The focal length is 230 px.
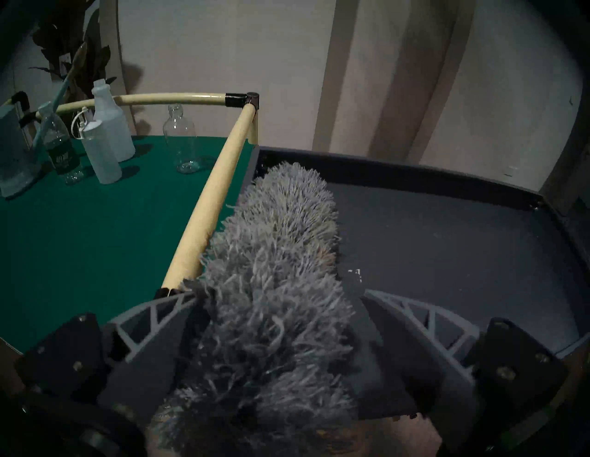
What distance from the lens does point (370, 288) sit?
269mm

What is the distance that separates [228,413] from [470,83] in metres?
1.89

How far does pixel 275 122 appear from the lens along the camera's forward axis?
139.3 cm

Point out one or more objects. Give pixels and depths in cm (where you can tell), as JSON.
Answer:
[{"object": "duster", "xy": [274, 287]}, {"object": "shelf", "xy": [95, 229], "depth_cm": 34.0}, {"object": "cream rail", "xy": [211, 204], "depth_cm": 23.5}, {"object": "black cart", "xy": [447, 243], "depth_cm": 33.7}]

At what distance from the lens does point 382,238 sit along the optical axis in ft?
1.08

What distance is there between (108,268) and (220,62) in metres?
1.46

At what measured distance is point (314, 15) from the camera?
973mm

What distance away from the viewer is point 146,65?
4.001 feet

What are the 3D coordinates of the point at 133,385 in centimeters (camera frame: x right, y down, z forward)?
(-4.6, 4.6, 5.4)

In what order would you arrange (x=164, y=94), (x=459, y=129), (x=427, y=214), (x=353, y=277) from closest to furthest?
(x=353, y=277) < (x=427, y=214) < (x=164, y=94) < (x=459, y=129)

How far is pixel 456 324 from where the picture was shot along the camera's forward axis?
6.5cm

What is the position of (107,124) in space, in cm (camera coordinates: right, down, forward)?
(-39.6, -22.2, 41.3)

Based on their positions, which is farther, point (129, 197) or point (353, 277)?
point (129, 197)

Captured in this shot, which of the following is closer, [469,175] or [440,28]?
[469,175]

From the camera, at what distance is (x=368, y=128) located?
1.61 m

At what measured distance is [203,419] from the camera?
0.08 metres

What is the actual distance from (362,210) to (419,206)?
120 millimetres

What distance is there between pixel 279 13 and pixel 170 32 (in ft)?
2.25
